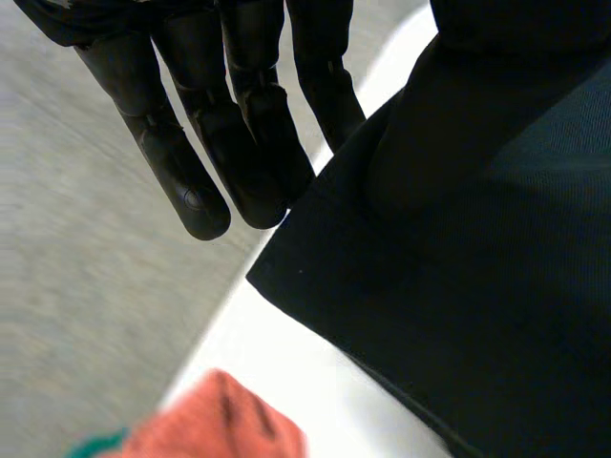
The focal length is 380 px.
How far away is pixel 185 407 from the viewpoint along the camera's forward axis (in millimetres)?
326

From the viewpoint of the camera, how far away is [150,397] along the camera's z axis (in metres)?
0.565

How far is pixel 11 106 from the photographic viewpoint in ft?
1.615

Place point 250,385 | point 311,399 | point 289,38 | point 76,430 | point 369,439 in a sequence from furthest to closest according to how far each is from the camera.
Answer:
point 289,38 → point 76,430 → point 250,385 → point 311,399 → point 369,439

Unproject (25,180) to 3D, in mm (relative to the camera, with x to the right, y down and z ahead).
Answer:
(-376, -69, 496)

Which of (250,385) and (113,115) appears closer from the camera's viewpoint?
(250,385)

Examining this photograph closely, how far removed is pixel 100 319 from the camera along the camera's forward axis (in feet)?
1.756

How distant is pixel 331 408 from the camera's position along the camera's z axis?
11.79 inches

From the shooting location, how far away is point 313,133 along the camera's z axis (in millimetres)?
740

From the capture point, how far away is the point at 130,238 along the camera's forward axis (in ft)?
1.838

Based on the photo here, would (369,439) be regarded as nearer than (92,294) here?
Yes

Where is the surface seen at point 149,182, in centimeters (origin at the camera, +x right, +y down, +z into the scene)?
(-24.3, -7.7, 57.8)

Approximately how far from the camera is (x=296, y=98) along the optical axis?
723 millimetres

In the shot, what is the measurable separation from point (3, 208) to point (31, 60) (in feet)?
0.674

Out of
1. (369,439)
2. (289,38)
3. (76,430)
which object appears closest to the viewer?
(369,439)

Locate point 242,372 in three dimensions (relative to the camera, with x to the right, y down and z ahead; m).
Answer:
(-0.076, 0.165, 0.439)

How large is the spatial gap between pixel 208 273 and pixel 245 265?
67 mm

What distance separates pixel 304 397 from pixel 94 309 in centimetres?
36.2

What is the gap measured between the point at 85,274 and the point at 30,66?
0.293 m

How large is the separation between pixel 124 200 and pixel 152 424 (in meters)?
0.349

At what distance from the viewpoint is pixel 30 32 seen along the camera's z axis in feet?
1.663

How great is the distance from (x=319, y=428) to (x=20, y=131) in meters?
0.528

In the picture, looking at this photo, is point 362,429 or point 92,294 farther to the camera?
point 92,294
